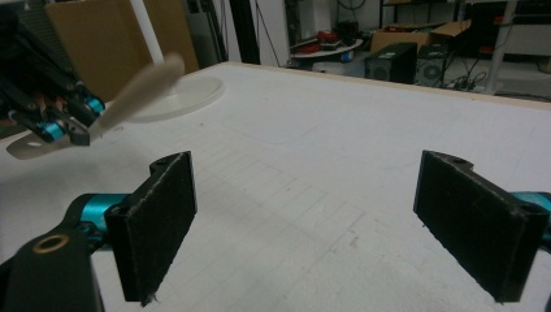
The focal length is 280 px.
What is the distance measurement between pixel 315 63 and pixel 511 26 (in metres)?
1.698

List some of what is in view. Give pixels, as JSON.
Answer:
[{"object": "spatula handle", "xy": [147, 81]}]

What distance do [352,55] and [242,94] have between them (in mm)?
2725

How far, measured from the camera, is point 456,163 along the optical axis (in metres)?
0.087

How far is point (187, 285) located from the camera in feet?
0.649

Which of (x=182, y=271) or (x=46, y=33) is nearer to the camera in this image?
(x=182, y=271)

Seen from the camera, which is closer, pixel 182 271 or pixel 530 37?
pixel 182 271

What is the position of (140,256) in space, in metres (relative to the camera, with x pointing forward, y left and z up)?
(0.065, 0.031, -0.024)

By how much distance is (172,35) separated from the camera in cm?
178.8

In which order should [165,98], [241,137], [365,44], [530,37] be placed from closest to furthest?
[241,137]
[165,98]
[530,37]
[365,44]

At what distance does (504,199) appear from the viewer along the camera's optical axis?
65 millimetres

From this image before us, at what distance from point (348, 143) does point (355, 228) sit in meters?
0.129

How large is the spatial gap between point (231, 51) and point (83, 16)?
0.782 meters

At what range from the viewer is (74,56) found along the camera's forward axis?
1497 millimetres

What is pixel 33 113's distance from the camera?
235mm

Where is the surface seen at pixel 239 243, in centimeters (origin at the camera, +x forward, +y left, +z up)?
(22.2, 2.8, -6.9)

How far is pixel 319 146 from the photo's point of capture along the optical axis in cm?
32.8

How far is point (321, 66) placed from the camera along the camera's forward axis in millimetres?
2777
